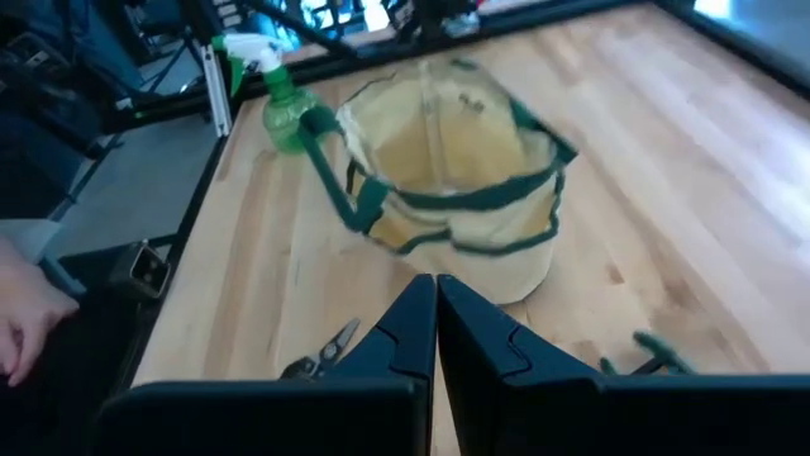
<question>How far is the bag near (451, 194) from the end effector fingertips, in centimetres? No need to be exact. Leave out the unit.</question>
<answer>15</answer>
